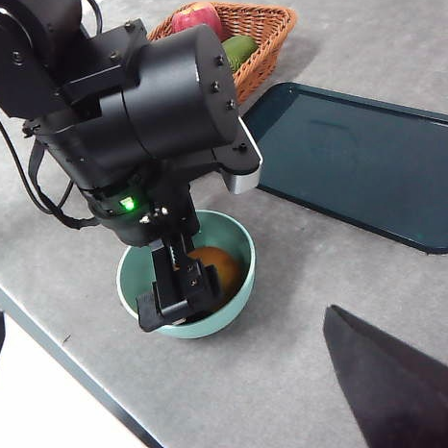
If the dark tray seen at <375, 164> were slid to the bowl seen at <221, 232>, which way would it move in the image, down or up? Down.
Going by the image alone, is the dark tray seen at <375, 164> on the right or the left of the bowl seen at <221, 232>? Right.
